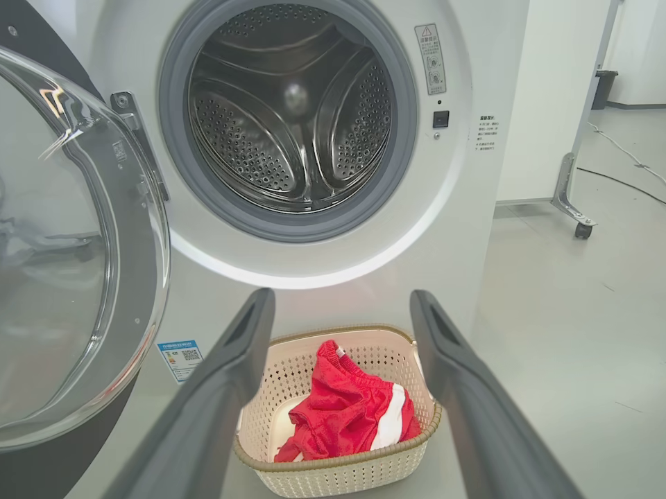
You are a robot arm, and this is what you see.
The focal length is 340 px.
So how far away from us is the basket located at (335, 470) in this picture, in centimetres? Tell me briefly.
The estimated depth of the basket located at (335, 470) from the camera is 39.8cm.
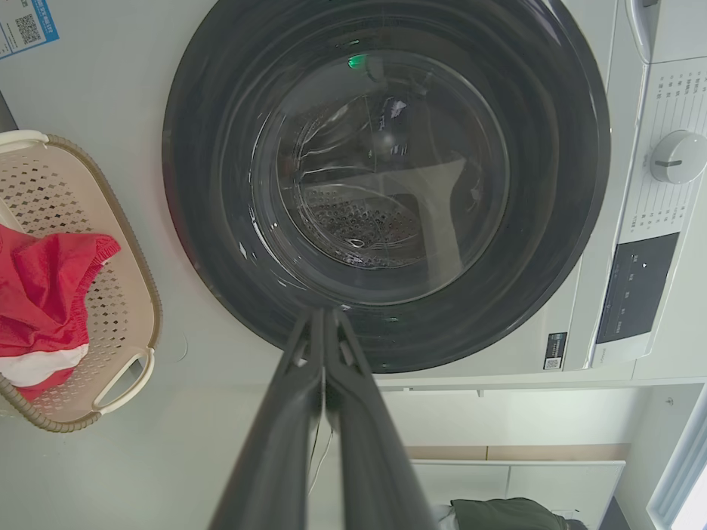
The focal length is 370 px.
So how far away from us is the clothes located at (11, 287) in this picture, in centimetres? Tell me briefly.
The estimated depth of the clothes located at (11, 287) from the camera is 32.4cm.
